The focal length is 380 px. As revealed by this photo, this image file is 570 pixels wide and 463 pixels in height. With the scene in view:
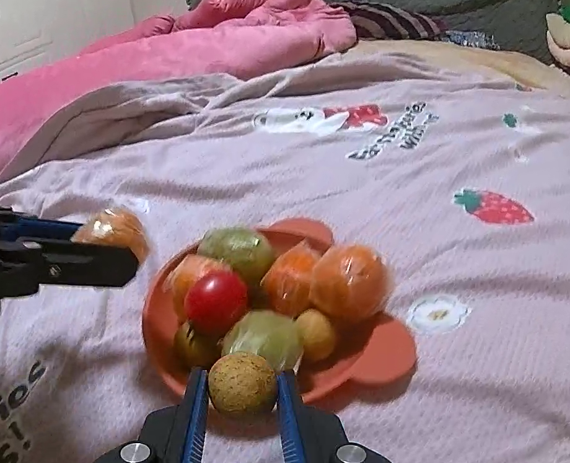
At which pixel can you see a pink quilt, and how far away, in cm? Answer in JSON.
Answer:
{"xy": [147, 66], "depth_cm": 56.7}

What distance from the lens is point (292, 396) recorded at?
9.6 cm

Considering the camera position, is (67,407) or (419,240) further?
(419,240)

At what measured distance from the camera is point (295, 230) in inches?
10.84

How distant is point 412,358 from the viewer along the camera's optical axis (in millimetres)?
167

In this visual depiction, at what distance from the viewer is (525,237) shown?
0.252 meters

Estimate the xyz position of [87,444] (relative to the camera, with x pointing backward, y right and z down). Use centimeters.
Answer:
(-15.3, -10.1, 10.8)

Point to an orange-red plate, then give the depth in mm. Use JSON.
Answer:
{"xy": [377, 369], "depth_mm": 162}

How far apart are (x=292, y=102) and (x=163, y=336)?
44.3 cm

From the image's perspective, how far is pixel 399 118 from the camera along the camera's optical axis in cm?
49.0

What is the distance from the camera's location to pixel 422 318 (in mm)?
202

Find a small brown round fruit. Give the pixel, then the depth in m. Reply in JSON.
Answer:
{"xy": [241, 383], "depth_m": 0.106}

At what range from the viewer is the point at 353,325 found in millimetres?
187

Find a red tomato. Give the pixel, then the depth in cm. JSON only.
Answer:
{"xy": [217, 302], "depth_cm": 18.0}

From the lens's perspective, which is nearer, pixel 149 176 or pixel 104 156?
pixel 149 176

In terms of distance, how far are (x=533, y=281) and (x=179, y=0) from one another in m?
2.790

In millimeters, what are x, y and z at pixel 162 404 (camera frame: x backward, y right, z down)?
(-174, -63, 88)

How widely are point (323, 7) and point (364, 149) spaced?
1292 mm

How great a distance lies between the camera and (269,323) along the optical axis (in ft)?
0.561

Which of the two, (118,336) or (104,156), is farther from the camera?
(104,156)

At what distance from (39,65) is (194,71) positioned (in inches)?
86.46
